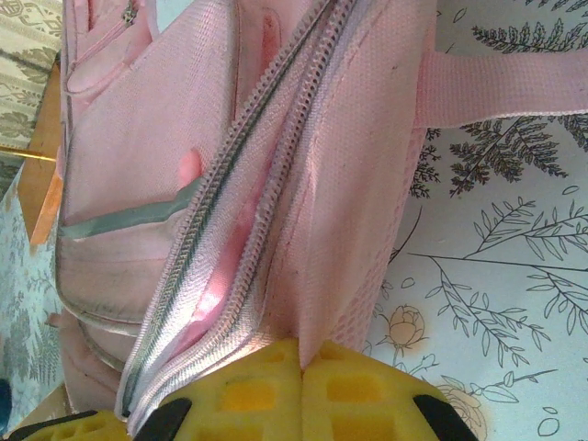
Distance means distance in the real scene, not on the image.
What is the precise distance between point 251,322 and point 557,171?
12.2cm

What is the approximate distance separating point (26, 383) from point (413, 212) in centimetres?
61.2

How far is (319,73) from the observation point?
0.090m

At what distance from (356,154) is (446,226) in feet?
0.265

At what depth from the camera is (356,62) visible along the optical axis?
89 millimetres

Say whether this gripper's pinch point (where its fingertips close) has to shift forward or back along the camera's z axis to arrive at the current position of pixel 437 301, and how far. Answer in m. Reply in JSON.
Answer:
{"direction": "forward", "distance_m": 0.062}

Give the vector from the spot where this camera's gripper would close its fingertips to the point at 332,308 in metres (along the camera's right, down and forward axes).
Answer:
(0.008, -0.013, 0.000)

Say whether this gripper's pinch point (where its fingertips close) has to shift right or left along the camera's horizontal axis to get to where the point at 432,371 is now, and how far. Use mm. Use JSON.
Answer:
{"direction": "right", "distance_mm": 58}

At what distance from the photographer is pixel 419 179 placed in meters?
0.164

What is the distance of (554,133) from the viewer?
0.432 feet

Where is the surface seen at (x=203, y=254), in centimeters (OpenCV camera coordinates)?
(-2.5, 0.9, 9.6)

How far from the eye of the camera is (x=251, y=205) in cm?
9.6

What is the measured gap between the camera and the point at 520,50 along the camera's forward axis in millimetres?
140

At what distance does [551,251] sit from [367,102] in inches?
3.71

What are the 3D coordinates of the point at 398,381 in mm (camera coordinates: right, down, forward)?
(19, 31, 68)

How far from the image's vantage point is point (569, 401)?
4.90 inches

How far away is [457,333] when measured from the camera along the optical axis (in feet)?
0.489

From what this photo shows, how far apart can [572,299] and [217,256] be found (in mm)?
124

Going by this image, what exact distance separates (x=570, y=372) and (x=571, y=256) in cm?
4.1

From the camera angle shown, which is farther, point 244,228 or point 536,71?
point 536,71

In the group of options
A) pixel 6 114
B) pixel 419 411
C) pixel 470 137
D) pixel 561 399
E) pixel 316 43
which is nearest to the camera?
pixel 419 411

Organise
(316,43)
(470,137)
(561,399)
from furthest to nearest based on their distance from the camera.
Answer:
(470,137) > (561,399) > (316,43)

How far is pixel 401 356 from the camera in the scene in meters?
0.164

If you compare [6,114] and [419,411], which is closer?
[419,411]

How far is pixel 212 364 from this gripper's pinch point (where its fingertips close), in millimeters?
27

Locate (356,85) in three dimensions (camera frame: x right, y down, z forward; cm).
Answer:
(1.5, -3.4, 9.0)

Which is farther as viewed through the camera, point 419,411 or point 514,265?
point 514,265
